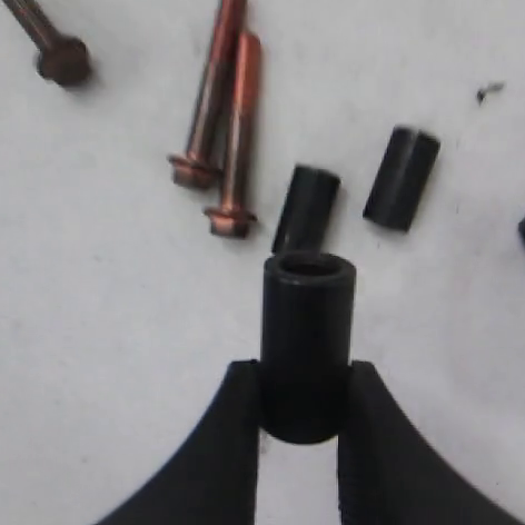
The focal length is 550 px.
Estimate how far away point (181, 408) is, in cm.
22.0
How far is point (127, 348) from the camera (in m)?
0.221
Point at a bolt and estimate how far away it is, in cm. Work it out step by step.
Location: (196, 171)
Endpoints: (191, 187), (218, 14)
Size in pixels = √((218 - 191)² + (187 - 14)²) = 175 px
Actual size ≈ 6.5 cm
Distance = focal length · actual size / size in pixels = 550 · 6.5 / 175 = 20.4 cm
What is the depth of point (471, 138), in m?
0.205
